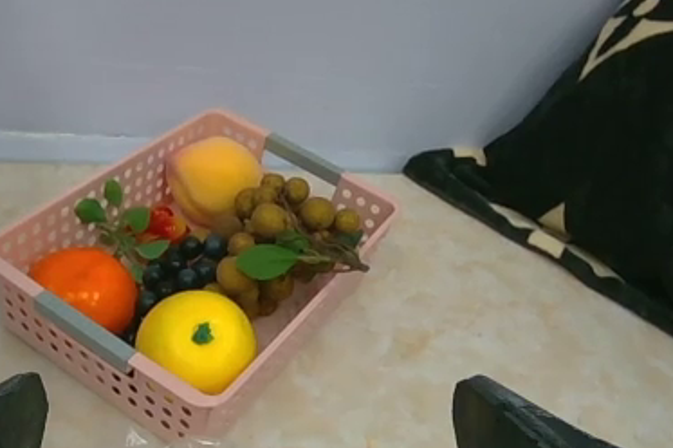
<question>Which side edge, left or right, could the yellow fruit seen at (x=197, y=333) reach only after the longer sideways trip?</question>
<answer>right</answer>
<question>Passing an item from the spot of the yellow fruit seen at (x=197, y=333) to the spot of the orange fruit seen at (x=89, y=279), which image direction does it move: right or left?</question>
<answer>left</answer>
<question>If the picture stays fixed, which way must the frame move to put the pink plastic basket seen at (x=154, y=396) in the centre, right or left?</question>
<answer>left</answer>
<question>Was the camera aimed too far right to have the pink plastic basket seen at (x=154, y=396) centred?</question>
<answer>yes</answer>
